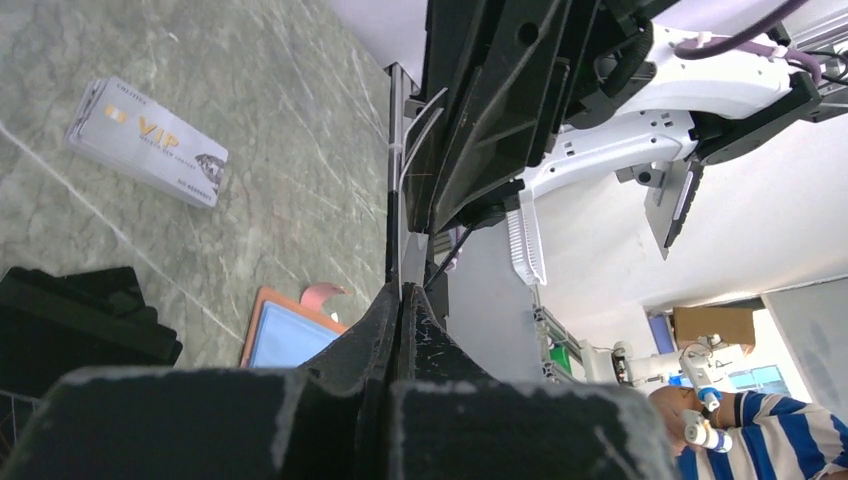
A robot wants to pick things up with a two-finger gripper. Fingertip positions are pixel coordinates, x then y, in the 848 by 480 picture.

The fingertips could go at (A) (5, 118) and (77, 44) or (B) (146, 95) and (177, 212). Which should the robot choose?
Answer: B

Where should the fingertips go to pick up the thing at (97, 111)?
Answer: [[99, 184], [151, 92]]

